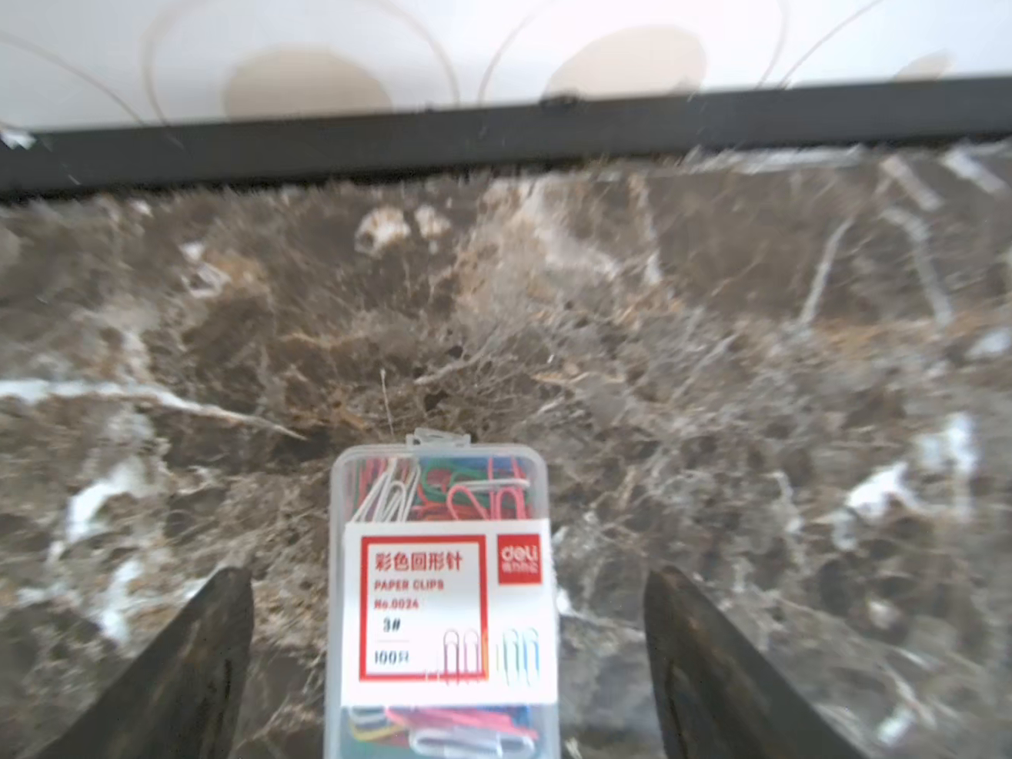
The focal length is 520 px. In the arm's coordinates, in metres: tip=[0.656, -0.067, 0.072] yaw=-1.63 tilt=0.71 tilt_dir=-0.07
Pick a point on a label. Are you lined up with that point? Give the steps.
Label: pixel (449, 637)
Going straight down, the gripper lands at: (446, 565)
Offset right in the image ≈ 0.001 m
Offset up in the image ≈ -0.014 m
Image right, in the arm's axes = (cos(yaw), sin(yaw)) = (cos(-1.63), sin(-1.63)) = (-0.059, -0.998)
Image up, in the arm's axes = (-sin(yaw), cos(yaw)) = (0.998, -0.059)
Move = offset right × image right + offset up × image up = 0.001 × (-0.059, -0.998) + (-0.014) × (0.998, -0.059) = (-0.014, 0.000) m
New position = tip + move = (0.656, -0.067) + (-0.014, 0.000) = (0.642, -0.067) m
Length of the move = √((-0.014)² + 0.000²) = 0.014 m
Lined up (within 0.02 m)? 0.014 < 0.02, so yes
